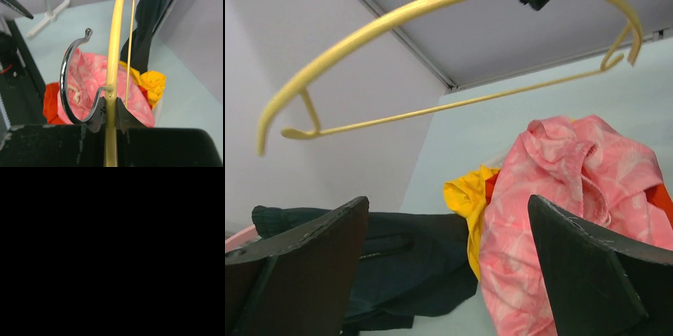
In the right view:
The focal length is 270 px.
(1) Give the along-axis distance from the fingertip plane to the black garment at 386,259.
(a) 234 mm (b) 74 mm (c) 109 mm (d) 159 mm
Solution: b
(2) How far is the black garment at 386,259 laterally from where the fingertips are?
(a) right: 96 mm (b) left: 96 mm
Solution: b
